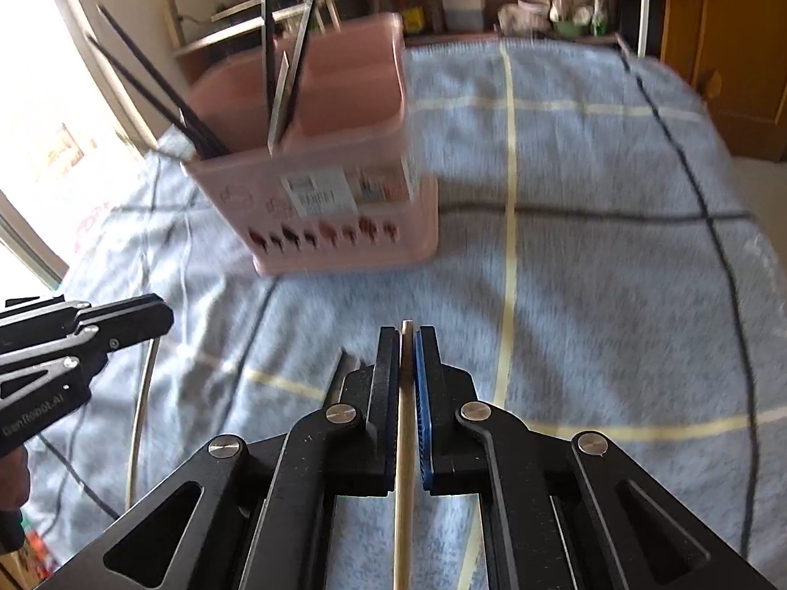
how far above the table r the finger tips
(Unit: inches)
3.3 inches

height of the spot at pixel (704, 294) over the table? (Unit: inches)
0.0 inches

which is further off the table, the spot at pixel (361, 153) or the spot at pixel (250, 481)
The spot at pixel (250, 481)

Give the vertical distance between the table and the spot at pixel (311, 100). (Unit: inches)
4.3 inches

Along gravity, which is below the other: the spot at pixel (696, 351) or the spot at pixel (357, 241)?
The spot at pixel (696, 351)

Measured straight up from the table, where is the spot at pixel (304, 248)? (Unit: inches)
0.7 inches

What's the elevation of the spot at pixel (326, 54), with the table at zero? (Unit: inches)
4.7 inches

